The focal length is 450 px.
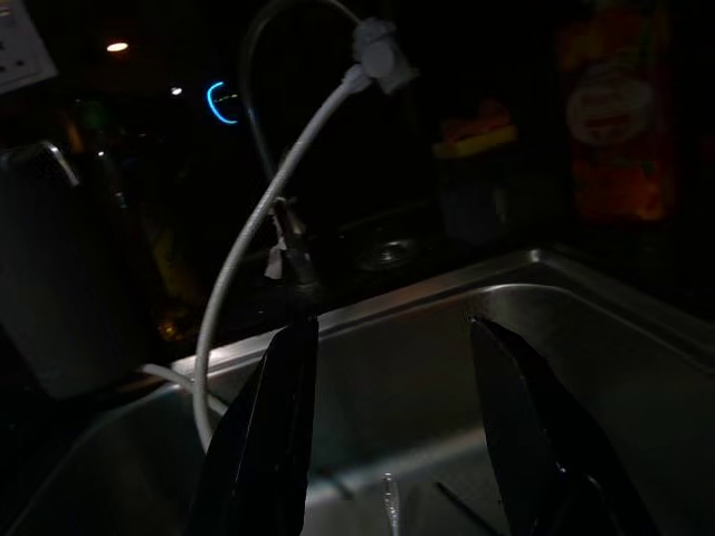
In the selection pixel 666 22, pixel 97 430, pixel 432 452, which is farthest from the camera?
pixel 432 452

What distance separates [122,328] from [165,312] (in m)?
0.048

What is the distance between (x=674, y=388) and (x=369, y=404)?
0.903 feet

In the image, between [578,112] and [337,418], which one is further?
[337,418]

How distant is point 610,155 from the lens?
418mm

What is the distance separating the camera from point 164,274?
473 mm

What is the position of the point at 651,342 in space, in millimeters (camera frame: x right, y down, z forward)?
(214, 57, 327)

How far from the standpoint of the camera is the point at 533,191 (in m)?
0.486

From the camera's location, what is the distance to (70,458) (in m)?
0.394

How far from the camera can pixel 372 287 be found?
48.8 cm

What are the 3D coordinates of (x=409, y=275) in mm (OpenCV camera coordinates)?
(57, 13, 490)

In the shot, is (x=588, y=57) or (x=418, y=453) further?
(x=418, y=453)

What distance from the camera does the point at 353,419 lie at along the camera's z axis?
0.487m

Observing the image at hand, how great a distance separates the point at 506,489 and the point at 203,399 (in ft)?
1.010

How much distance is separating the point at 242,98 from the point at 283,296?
0.216 meters

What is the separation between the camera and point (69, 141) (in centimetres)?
45.2

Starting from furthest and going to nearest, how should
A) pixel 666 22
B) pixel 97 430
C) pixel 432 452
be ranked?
pixel 432 452
pixel 97 430
pixel 666 22

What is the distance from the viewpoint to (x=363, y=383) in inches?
18.78

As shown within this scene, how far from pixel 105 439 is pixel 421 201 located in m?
0.421

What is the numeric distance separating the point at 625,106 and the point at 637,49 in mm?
46

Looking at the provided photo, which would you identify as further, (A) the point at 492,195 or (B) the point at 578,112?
(A) the point at 492,195

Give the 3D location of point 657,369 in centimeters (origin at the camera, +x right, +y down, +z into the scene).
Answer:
(21.9, 7.7, 32.8)

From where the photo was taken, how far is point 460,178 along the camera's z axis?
47.9 centimetres
